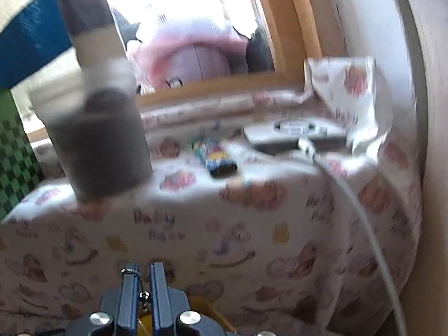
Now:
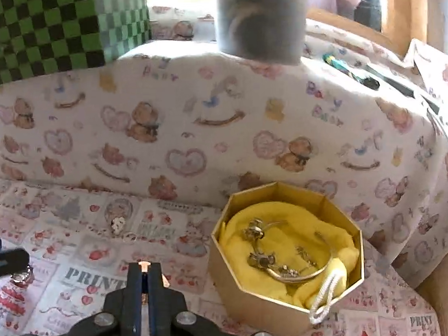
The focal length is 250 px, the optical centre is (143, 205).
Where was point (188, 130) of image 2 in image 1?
[64, 271]
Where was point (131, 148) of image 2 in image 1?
[35, 286]
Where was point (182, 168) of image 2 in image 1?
[75, 297]
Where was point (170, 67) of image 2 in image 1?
[30, 227]
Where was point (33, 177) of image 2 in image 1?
out of view
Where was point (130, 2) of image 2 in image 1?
[5, 163]
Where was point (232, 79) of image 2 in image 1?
[73, 228]
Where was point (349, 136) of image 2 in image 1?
[200, 243]
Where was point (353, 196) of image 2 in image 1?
[245, 285]
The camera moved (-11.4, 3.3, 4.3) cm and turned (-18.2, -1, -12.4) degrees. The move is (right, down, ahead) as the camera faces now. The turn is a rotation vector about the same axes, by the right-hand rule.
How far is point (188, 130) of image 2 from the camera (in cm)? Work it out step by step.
Same point in image 1: (64, 271)
Lens distortion: too large to triangulate
Depth ≈ 19.5 cm
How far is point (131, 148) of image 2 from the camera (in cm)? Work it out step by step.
Same point in image 1: (35, 286)
Lens distortion: too large to triangulate
Depth ≈ 22.4 cm
